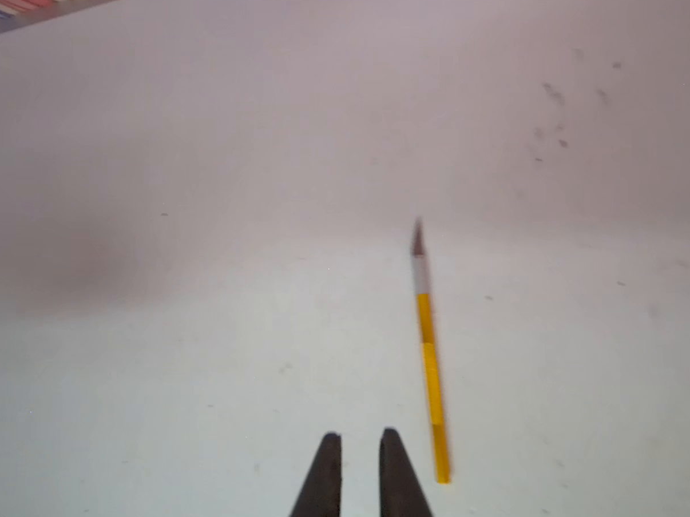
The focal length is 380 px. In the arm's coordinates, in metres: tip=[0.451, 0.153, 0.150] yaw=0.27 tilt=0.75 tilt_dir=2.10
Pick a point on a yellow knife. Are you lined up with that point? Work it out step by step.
Yellow knife: pixel (431, 360)
Spot straight below the gripper: (419, 389)
Error right in the picture ≈ 0.007 m
Error up in the picture ≈ 0.016 m
Picture right, in the arm's axes = (cos(yaw), sin(yaw)) = (cos(0.27), sin(0.27)) = (0.964, 0.267)
Picture up, in the arm's axes = (-sin(yaw), cos(yaw)) = (-0.267, 0.964)
Move = error right × picture right + error up × picture up = 0.007 × (0.964, 0.267) + 0.016 × (-0.267, 0.964) = (0.002, 0.017) m
New position = tip + move = (0.451, 0.153) + (0.002, 0.017) = (0.453, 0.170) m
Length of the move = √(0.002² + 0.017²) = 0.017 m
Lined up (within 0.02 m)? 0.017 < 0.02, so yes
